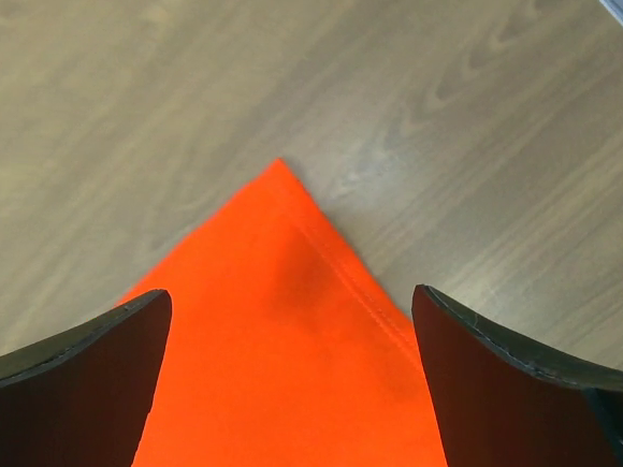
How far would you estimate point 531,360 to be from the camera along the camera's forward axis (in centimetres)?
8.2

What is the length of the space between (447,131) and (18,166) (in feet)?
0.912

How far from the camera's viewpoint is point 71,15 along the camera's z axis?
0.273m

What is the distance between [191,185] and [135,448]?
180 mm

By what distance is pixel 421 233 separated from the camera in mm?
262

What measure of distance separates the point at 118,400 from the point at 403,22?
25.4 centimetres

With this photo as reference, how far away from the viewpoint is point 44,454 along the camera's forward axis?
0.076 m

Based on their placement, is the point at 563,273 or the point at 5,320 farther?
the point at 5,320

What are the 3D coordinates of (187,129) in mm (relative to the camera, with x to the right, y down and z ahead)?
(-79, -66, 270)

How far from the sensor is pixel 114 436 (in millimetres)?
103

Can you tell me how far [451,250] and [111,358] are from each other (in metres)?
0.210

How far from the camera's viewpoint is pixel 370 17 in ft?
0.859

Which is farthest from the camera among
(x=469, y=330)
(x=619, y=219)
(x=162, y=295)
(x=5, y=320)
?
(x=5, y=320)

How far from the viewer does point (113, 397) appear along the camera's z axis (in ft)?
0.340

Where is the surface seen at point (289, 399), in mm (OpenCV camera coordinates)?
(-14, 107, 270)

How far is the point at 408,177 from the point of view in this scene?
0.262 metres

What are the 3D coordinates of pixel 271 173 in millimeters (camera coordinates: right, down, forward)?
(-25, -38, 267)

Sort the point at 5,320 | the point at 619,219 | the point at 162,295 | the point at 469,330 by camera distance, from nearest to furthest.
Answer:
1. the point at 469,330
2. the point at 162,295
3. the point at 619,219
4. the point at 5,320

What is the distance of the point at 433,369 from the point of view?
127mm

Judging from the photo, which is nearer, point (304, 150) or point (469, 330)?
point (469, 330)

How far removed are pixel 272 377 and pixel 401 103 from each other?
0.190 meters

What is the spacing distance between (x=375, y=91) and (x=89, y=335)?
0.218 metres
